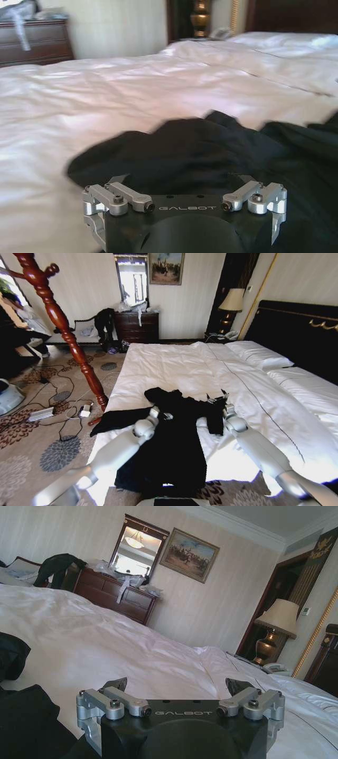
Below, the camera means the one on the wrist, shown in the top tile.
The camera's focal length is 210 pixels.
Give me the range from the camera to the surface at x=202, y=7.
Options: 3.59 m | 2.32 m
2.32 m
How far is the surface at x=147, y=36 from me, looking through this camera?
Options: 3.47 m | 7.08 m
3.47 m
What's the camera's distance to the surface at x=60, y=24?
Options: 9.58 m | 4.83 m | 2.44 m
2.44 m
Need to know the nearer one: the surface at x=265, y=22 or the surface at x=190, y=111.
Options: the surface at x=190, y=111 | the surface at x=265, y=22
the surface at x=190, y=111
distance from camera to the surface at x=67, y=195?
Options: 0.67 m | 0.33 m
0.33 m
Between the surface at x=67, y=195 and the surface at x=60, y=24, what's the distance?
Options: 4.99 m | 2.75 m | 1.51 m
2.75 m
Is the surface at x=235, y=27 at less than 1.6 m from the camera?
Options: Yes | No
No
